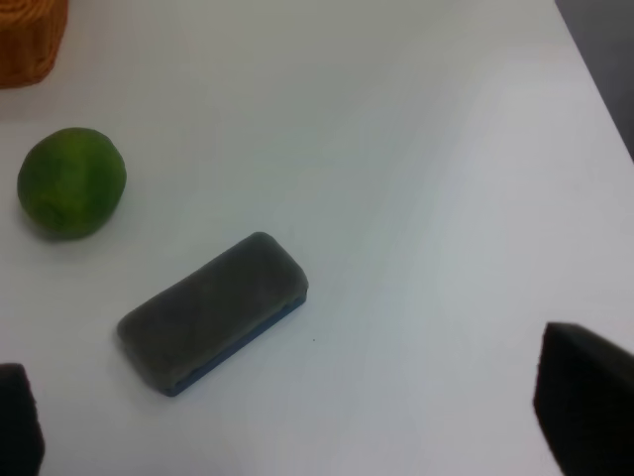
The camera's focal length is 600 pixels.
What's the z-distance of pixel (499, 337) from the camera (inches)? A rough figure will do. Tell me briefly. Relative to the camera, pixel (499, 337) sits at a depth of 12in.
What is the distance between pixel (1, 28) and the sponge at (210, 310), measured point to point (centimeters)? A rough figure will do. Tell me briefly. Pixel (1, 28) and the sponge at (210, 310) are 20cm apart.
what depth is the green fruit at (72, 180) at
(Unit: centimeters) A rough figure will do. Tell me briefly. The estimated depth of the green fruit at (72, 180) from the camera is 30cm.
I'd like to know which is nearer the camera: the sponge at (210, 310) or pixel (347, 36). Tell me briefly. Of the sponge at (210, 310) and pixel (347, 36), the shallower in depth is the sponge at (210, 310).
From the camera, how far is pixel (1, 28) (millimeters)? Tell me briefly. The distance between the lens and pixel (1, 28) is 334mm.
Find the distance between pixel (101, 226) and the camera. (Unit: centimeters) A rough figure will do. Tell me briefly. Along the camera's viewing axis, pixel (101, 226) is 34cm out.
